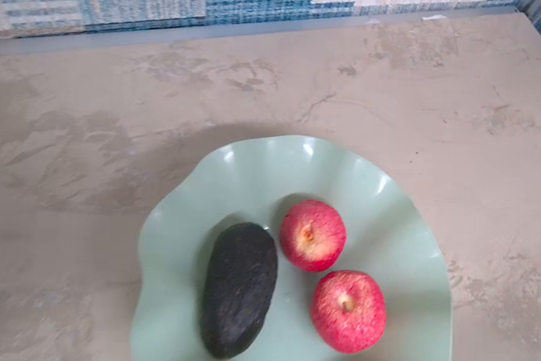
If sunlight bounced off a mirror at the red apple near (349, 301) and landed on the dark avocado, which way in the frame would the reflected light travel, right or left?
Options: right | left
left
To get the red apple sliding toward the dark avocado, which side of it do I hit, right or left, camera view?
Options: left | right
right
